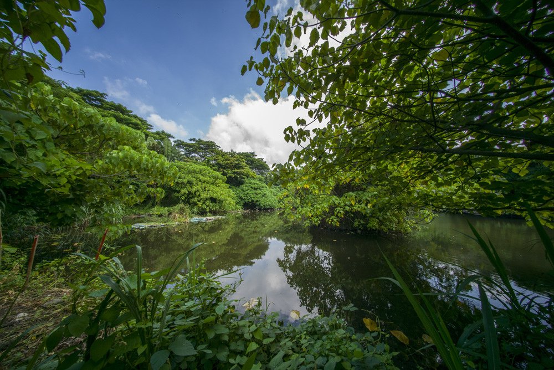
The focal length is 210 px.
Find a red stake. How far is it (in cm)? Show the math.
Pixel: (31, 260)
Edges: (24, 288), (36, 235)
Size in pixels = √((36 - 24)² + (288 - 235)²) = 54 px
Physical size ≈ 70.0 cm
Depth = focal length · physical size / size in pixels = 210 · 70.0 / 54 = 272.2 cm
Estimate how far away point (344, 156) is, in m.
3.080
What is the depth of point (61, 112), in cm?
372.1
